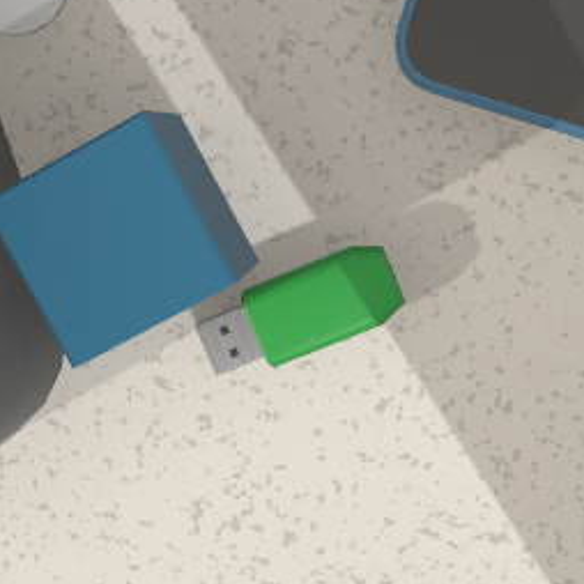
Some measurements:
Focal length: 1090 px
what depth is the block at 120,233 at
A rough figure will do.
20 cm
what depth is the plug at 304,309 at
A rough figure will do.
23 cm
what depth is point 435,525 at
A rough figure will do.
24 cm
